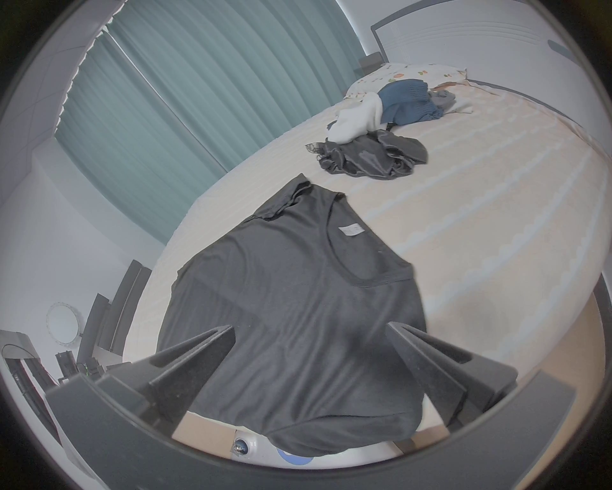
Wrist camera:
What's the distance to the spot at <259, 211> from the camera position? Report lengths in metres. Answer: 0.379m
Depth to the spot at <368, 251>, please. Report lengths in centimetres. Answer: 20.2cm
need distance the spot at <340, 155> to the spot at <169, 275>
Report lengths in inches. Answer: 30.1in
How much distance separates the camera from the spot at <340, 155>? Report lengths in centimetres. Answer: 32.1cm
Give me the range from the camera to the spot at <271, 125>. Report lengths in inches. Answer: 49.8in
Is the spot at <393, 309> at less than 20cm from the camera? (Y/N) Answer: Y
